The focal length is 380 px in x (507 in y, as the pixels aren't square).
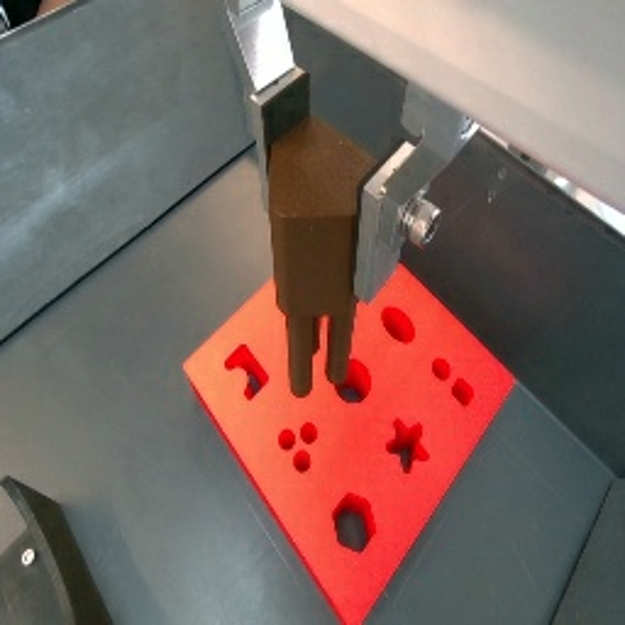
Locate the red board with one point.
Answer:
(469, 423)

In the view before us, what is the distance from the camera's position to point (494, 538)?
0.351 metres

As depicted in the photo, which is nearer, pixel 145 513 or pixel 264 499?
pixel 264 499

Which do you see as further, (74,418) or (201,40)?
(201,40)

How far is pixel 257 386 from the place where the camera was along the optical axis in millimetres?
397

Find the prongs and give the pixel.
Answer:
(313, 350)

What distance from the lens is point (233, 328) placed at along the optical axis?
1.262 ft

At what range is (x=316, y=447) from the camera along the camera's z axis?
33.6 centimetres

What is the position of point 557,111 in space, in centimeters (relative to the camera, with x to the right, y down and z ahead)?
(4.1, -2.5, 6.2)

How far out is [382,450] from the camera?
13.18 inches

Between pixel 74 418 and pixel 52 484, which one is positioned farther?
pixel 74 418

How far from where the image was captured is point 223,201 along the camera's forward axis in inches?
20.52

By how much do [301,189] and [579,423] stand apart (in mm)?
397

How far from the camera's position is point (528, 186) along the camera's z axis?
13.62 inches

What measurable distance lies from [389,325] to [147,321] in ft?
0.909

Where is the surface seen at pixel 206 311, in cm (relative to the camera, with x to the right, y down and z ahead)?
(-11.7, -0.1, 45.0)

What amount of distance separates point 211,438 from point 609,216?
0.392 metres

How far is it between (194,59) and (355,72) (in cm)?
22.9

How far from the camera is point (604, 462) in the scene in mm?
379
